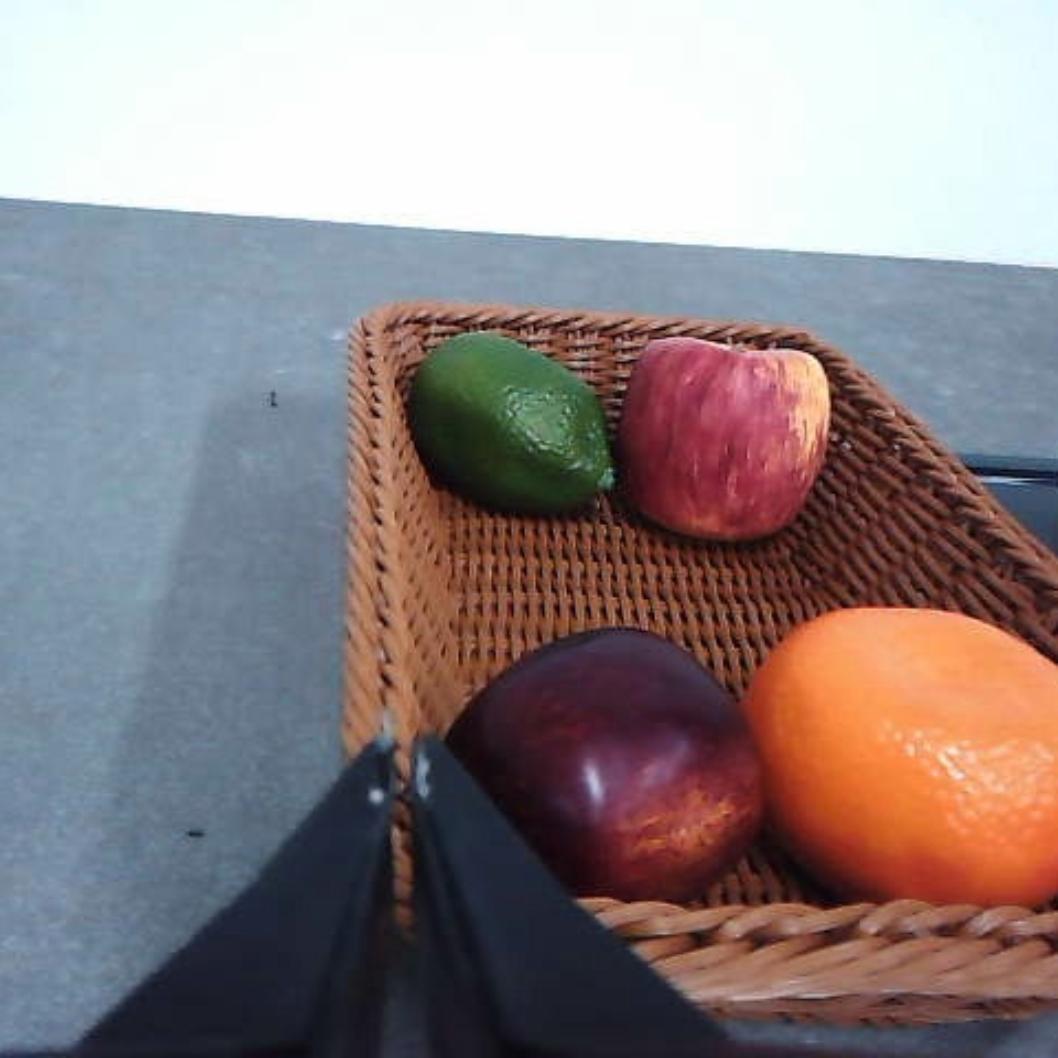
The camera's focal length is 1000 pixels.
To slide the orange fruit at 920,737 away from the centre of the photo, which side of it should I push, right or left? left
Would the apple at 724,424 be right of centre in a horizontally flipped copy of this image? no
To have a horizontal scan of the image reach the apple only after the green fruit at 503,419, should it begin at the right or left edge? left
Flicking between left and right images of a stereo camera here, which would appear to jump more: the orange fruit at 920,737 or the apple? the orange fruit
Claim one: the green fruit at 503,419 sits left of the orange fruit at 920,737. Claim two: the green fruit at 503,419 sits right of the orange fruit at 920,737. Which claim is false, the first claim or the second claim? the second claim
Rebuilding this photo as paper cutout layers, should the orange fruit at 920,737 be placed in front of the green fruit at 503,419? yes
